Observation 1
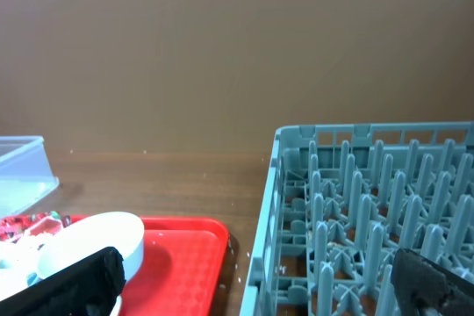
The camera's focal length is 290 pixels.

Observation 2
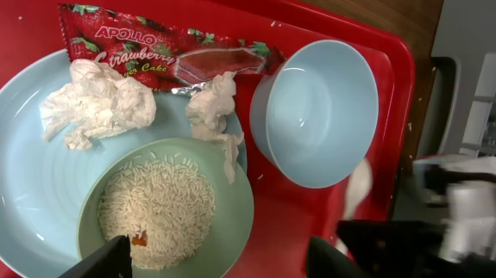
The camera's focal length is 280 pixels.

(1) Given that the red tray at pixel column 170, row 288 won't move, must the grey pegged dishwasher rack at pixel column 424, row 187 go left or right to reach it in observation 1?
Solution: left
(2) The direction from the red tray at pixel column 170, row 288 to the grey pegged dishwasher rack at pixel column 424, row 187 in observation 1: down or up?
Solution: up
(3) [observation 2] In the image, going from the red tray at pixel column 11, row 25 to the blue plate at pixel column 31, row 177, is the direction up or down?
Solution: down
